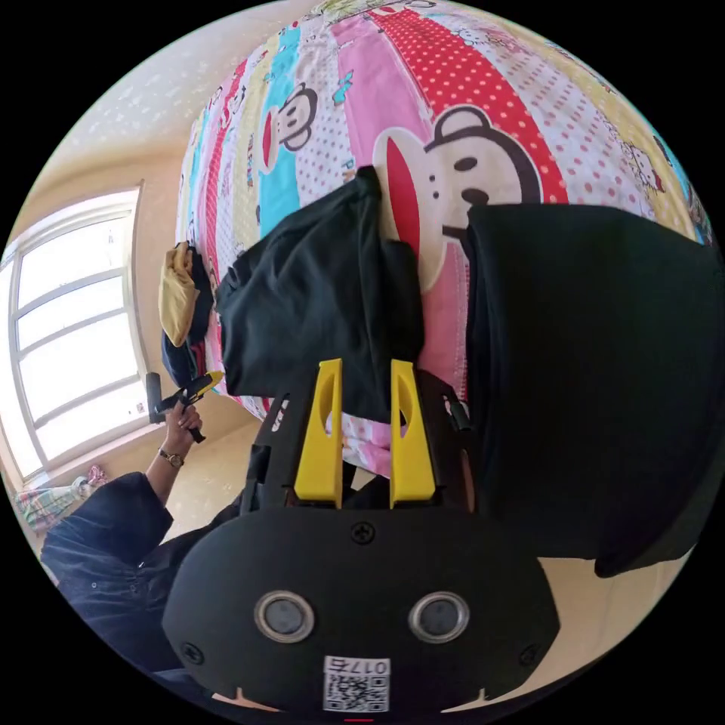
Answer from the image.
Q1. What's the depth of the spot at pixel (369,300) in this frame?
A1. 19.6 centimeters

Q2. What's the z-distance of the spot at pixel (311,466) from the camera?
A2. 6.6 centimeters

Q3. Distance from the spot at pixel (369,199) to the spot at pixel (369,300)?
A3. 12.4 centimeters

